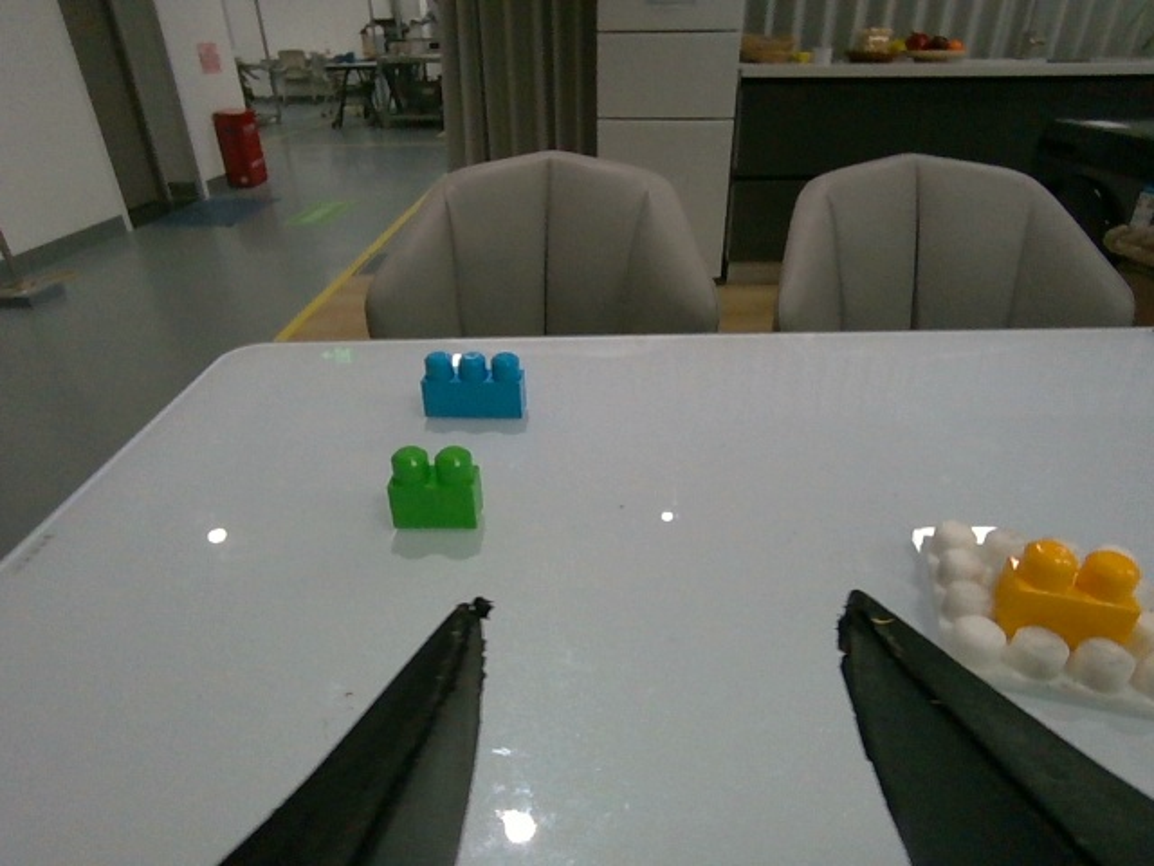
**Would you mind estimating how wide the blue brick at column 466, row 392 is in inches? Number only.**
2.5

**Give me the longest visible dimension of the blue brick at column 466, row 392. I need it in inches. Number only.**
3.9

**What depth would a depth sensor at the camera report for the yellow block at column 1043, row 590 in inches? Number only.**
16.2

